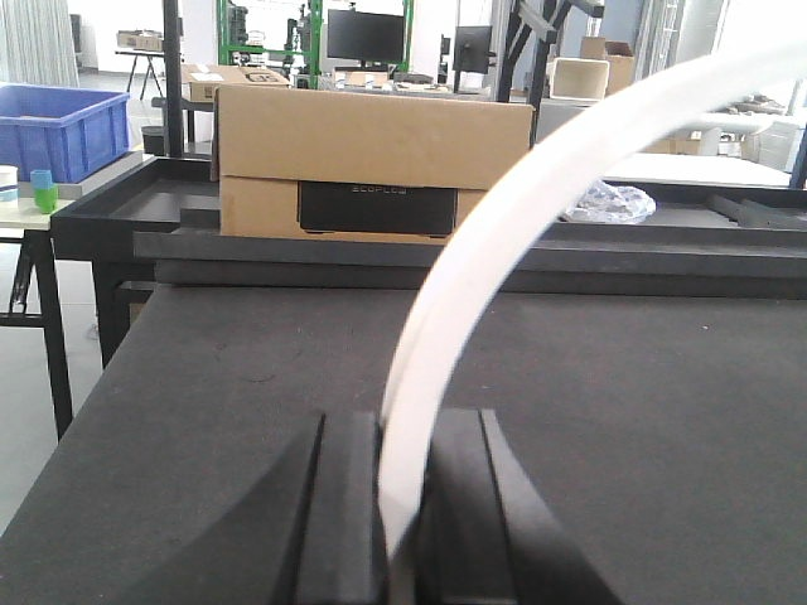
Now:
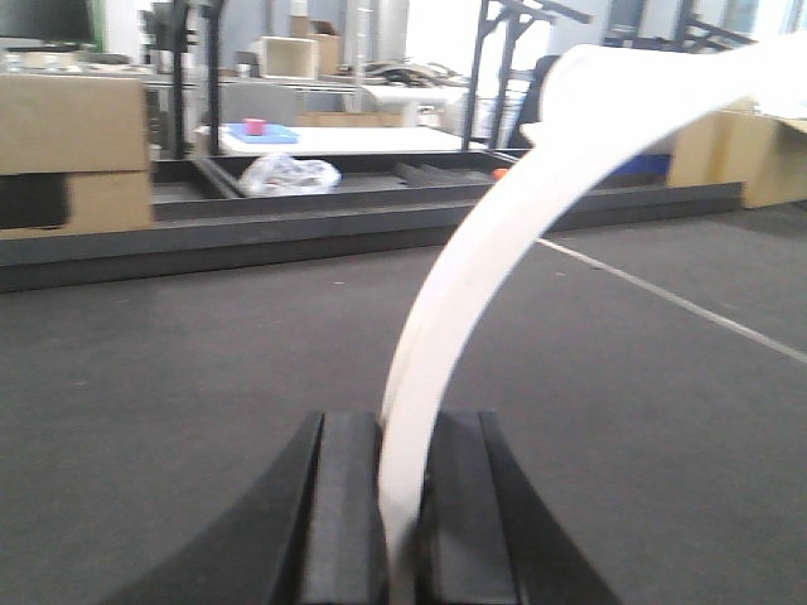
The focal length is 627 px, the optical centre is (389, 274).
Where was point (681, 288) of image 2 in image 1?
out of view
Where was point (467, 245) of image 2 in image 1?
moved
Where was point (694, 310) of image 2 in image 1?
out of view
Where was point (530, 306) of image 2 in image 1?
out of view
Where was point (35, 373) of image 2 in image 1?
[389, 335]
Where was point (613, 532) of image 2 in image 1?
out of view
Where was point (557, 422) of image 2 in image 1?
out of view
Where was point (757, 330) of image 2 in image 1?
out of view
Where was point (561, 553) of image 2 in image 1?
on the gripper
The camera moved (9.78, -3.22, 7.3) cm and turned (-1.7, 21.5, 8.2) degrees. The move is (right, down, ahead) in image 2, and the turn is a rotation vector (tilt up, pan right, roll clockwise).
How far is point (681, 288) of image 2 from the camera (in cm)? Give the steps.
Match in image 1: out of view, so can't triangulate
Depth by eye ≈ 110.0 cm
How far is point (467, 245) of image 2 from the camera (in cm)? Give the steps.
Match in image 1: it moved, so can't triangulate
Depth by eye ≈ 10.1 cm
